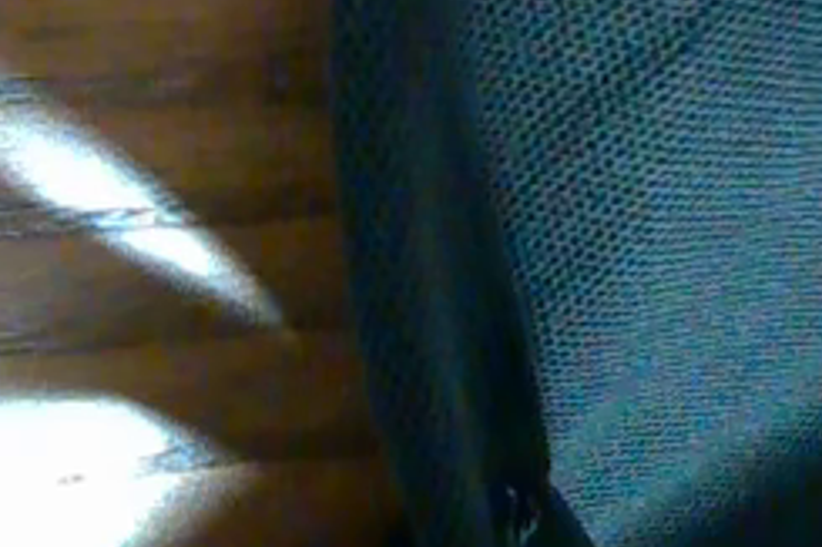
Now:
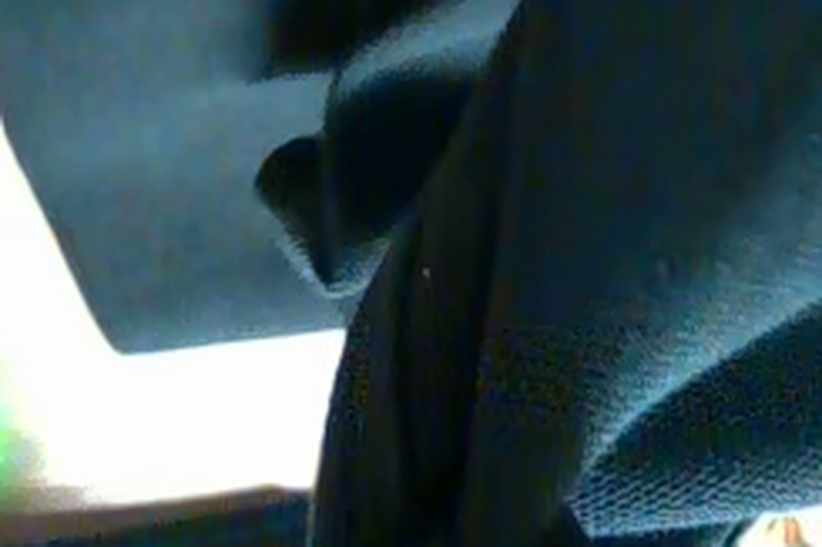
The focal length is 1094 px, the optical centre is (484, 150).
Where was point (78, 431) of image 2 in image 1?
out of view
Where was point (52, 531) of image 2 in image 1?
out of view
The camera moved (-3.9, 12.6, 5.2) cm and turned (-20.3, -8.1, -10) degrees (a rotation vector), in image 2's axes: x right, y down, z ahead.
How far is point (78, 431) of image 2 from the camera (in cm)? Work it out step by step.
Match in image 1: out of view, so can't triangulate
Depth: about 28.1 cm
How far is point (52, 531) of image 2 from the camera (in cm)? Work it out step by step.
Match in image 1: out of view, so can't triangulate
Depth: about 32.8 cm
